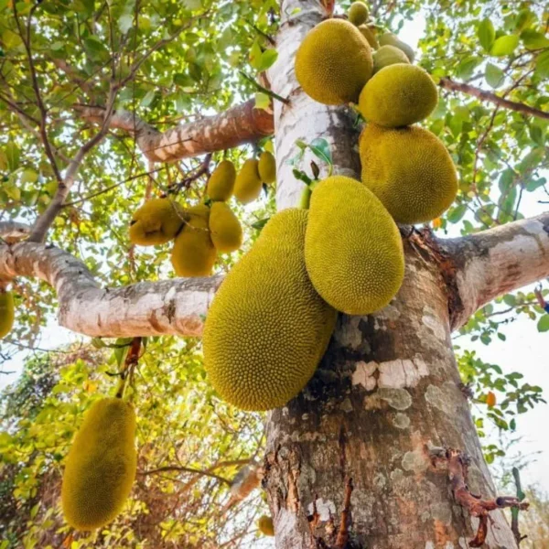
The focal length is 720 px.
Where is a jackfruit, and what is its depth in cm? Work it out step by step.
Position in the image: (266, 321)
Opposite edges: (248, 409), (292, 208)
Apparent size = sqrt((292 - 248)^2 + (409 - 208)^2) = 206 px
Actual size: about 42.0 cm
Distance from the camera = focal length * actual size / apparent size = 720 * 42.0 / 206 = 146.8 cm
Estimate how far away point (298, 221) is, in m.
1.706
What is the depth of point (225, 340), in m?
1.451
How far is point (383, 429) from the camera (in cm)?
139.7
